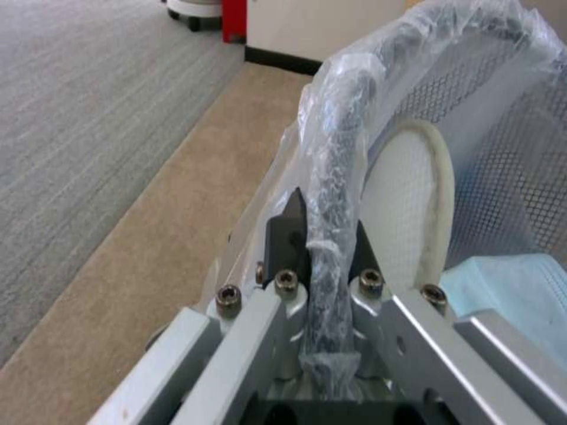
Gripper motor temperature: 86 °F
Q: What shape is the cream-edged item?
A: It looks like a long, rounded oval.
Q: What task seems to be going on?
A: The gripper seems to be grasping the rim of a plastic-lined mesh bin.
Q: Measure how far the white slipper at (407,195) and the spot at (152,381) are from each other. Answer in inches. Just the number.
A: 5.3
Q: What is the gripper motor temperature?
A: The gripper motor temperature is 86 °F.
Q: Determine whether the spot at (246,74) or the spot at (96,26) is closer to the camera.
A: spot at (246,74)
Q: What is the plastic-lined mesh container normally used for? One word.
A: Trash
Q: Give me the range from the camera to the white slipper at (407,195). Answer in inches. Just the number.
A: 6.0
